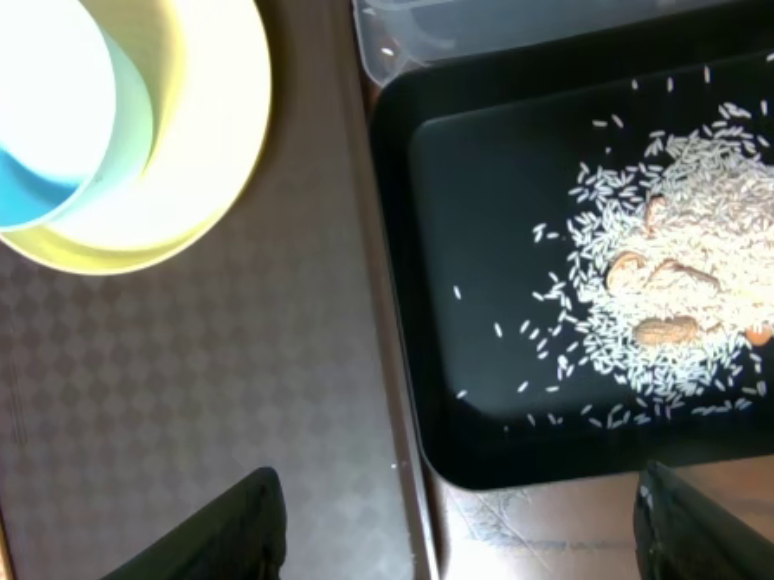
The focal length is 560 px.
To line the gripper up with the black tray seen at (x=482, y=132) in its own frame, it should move 0.6 in to the right and 1.4 in up.
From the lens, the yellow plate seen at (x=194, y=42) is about 11.5 in away.
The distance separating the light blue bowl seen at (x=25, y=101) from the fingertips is 13.3 in.
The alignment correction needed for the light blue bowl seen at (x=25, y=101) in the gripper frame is 9.0 in to the left and 1.9 in up.
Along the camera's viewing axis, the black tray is 11.0 in out.
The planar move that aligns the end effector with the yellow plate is 5.3 in to the left and 3.0 in up.
